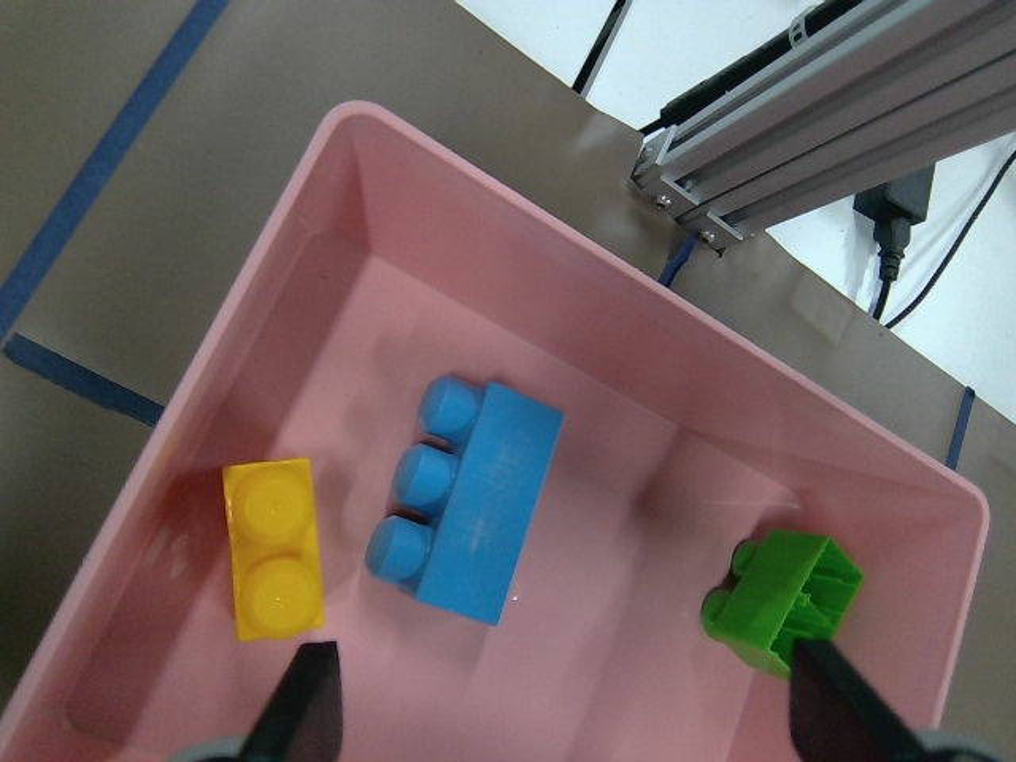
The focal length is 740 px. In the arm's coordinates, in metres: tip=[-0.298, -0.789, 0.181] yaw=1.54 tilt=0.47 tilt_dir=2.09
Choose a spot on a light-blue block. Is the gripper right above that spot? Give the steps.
Light-blue block: pixel (473, 492)
Where the gripper would land: (401, 573)
Error right in the image ≈ 0.030 m
Error up in the image ≈ 0.031 m
Image right, in the arm's axes = (cos(yaw), sin(yaw)) = (cos(1.54), sin(1.54)) = (0.031, 1.000)
Image up, in the arm's axes = (-sin(yaw), cos(yaw)) = (-1.000, 0.031)
Move = error right × image right + error up × image up = 0.030 × (0.031, 1.000) + 0.031 × (-1.000, 0.031) = (-0.030, 0.031) m
Target = tip + move = (-0.298, -0.789) + (-0.030, 0.031) = (-0.328, -0.758) m
Distance to move = √((-0.030)² + 0.031²) = 0.043 m
Lined up (within 0.02 m)? 0.043 ≥ 0.02, so no
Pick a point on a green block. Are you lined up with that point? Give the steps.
Green block: pixel (799, 583)
Where the gripper would land: (401, 573)
Error right in the image ≈ 0.184 m
Error up in the image ≈ -0.014 m
Image right, in the arm's axes = (cos(yaw), sin(yaw)) = (cos(1.54), sin(1.54)) = (0.031, 1.000)
Image up, in the arm's axes = (-sin(yaw), cos(yaw)) = (-1.000, 0.031)
Move = error right × image right + error up × image up = 0.184 × (0.031, 1.000) + (-0.014) × (-1.000, 0.031) = (0.020, 0.184) m
Target = tip + move = (-0.298, -0.789) + (0.020, 0.184) = (-0.278, -0.605) m
Distance to move = √(0.020² + 0.184²) = 0.185 m
Lined up (within 0.02 m)? 0.185 ≥ 0.02, so no
